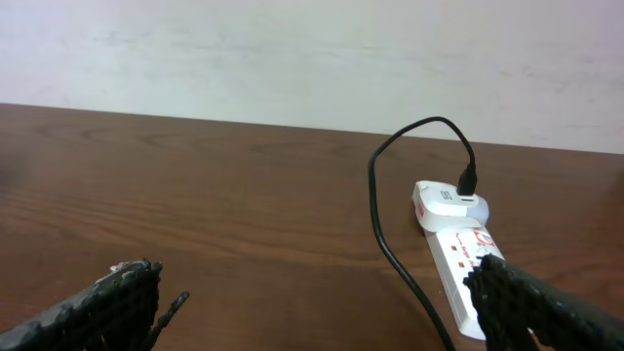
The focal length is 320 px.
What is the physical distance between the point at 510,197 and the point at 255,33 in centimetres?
47.2

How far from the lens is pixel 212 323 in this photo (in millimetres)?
261

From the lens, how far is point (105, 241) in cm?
33.4

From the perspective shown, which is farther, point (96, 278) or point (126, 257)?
point (126, 257)

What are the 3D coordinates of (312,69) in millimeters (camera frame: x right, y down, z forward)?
(6, -184, 558)

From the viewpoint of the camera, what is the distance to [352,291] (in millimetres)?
295

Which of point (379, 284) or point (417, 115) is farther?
point (417, 115)

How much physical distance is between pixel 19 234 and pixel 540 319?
1.483ft

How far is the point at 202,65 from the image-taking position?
565 mm

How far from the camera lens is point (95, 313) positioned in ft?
0.228

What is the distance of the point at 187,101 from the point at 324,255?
0.429 metres

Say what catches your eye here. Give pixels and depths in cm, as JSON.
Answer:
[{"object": "socket", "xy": [458, 263], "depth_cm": 29.8}]

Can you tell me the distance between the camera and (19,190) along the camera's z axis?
40.2 centimetres

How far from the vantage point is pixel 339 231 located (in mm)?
364

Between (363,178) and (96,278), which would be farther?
(363,178)

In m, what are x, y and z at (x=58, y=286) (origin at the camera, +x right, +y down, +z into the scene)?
(-0.228, 0.101, 0.284)

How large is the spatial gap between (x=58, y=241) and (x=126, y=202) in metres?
0.079

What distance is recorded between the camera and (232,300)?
28.0 cm
